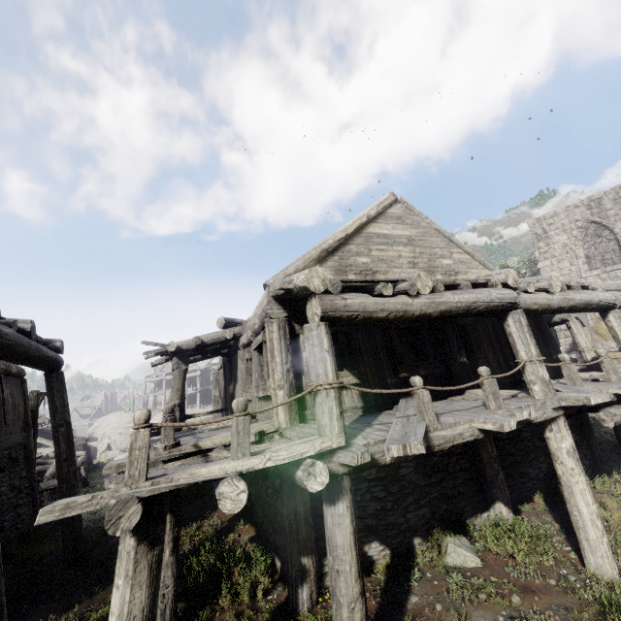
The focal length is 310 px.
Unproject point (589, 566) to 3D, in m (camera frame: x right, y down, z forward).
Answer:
(4.72, 4.33, 5.26)

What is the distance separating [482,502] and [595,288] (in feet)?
20.8

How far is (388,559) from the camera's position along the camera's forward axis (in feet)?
20.0

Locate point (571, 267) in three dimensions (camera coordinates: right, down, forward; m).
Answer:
(15.67, -2.59, 18.61)

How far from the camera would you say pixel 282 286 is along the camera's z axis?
5.46 m

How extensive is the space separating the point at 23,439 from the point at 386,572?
13.0 meters

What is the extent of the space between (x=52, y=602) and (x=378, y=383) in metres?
7.74

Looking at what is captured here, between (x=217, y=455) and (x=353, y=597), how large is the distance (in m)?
2.73

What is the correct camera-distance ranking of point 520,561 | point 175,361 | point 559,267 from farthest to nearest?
point 559,267 → point 175,361 → point 520,561

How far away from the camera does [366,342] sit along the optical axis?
7.62 meters

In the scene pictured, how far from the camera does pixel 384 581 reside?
18.7 feet

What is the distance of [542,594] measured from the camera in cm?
500

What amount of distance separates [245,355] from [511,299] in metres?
7.59

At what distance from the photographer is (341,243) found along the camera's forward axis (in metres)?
8.47

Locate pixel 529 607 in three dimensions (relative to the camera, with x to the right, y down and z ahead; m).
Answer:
(3.36, 4.56, 4.77)

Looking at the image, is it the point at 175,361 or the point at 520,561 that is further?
the point at 175,361

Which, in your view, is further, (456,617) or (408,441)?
(456,617)

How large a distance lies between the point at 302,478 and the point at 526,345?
527cm

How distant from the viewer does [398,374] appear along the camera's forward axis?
7430 mm

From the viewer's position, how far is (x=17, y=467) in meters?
10.6

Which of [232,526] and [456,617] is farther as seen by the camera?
[232,526]

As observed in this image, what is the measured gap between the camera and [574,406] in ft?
19.3

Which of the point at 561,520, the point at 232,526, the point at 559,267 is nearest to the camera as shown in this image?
the point at 561,520
